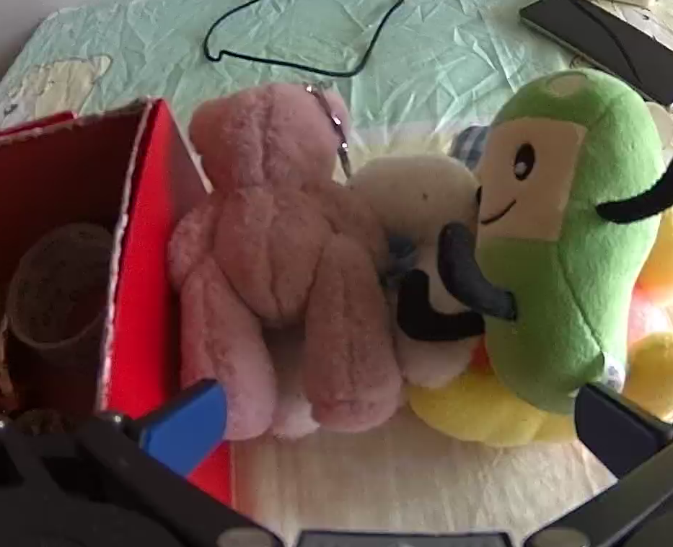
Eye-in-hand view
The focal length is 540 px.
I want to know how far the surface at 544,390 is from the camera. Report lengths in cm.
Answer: Approximately 17.1 cm.
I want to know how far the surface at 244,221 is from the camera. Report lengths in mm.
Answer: 215 mm, roughly.
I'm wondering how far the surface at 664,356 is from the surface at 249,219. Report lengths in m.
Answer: The distance is about 0.170 m.
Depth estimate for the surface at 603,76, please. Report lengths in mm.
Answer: It's 174 mm away.
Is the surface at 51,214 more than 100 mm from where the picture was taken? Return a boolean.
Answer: True
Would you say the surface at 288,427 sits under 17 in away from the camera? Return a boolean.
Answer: True
